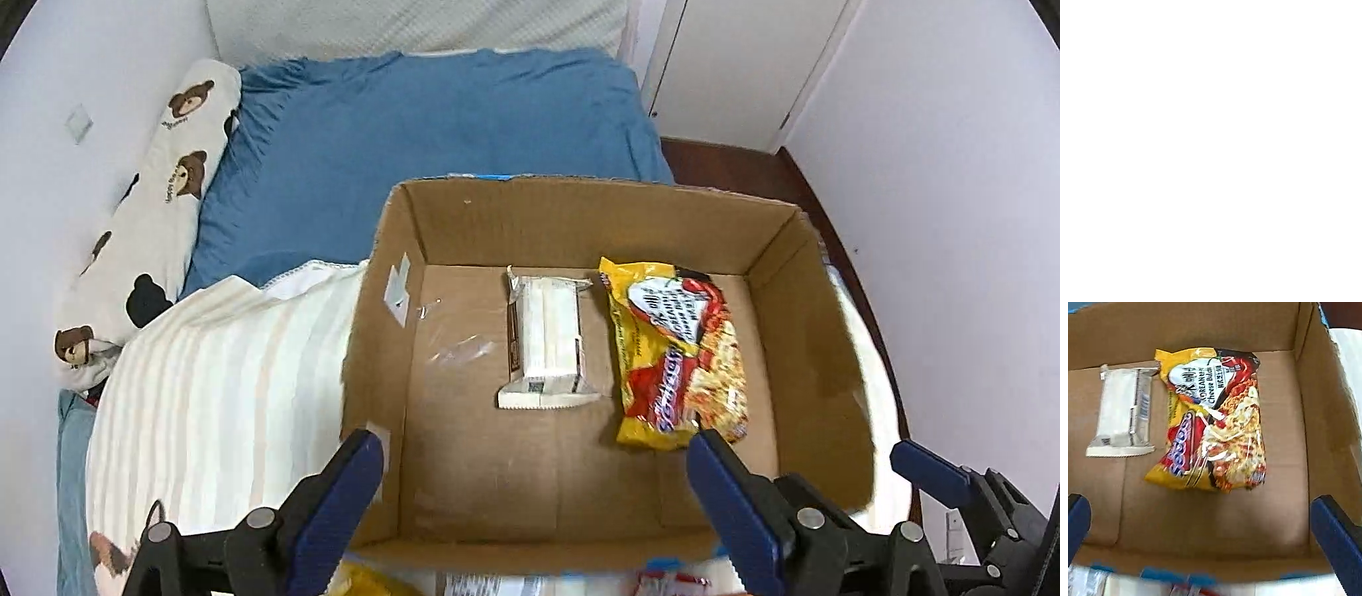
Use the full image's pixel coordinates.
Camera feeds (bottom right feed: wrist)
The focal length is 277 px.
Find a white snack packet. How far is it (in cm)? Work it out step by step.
Position in the image: (1126, 413)
Opposite edges: (1120, 456), (1123, 368)
Size in the image = sqrt((1123 - 1120)**2 + (456 - 368)**2) = 88 px
True size ~ 10.1 cm
Distance = focal length * true size / size in the image = 277 * 10.1 / 88 = 31.8 cm
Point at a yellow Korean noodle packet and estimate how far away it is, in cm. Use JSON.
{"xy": [1215, 419], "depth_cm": 25.5}
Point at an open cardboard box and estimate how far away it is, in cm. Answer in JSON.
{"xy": [1326, 402], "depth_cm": 21.8}
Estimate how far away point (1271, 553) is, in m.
0.234
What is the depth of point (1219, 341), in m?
0.308
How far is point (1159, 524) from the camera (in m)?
0.266
